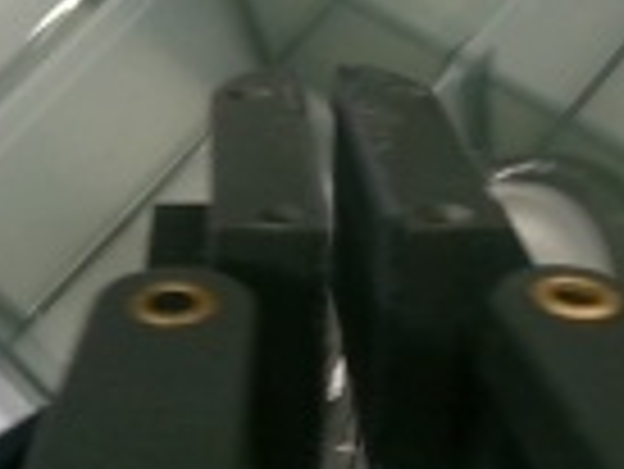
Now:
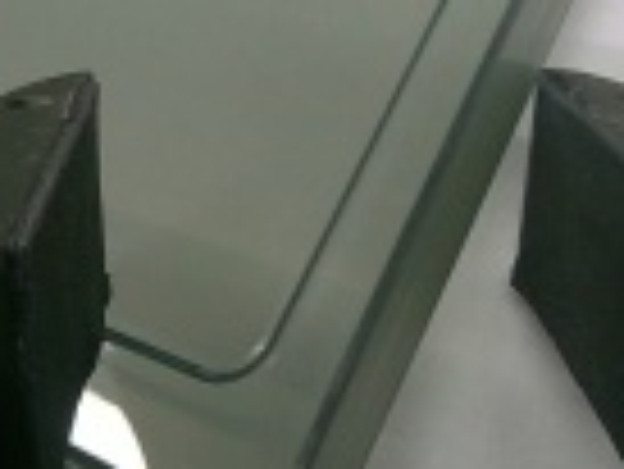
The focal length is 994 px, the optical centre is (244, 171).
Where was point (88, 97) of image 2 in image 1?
on the gripper
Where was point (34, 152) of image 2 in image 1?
on the gripper
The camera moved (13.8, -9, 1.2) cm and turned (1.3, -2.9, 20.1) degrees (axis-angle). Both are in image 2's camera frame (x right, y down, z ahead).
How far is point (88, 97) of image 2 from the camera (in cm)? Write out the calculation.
Match in image 1: it moves with the camera, so can't triangulate
Depth ≈ 9.9 cm
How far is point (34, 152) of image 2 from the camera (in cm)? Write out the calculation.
Match in image 1: it moves with the camera, so can't triangulate
Depth ≈ 8.4 cm
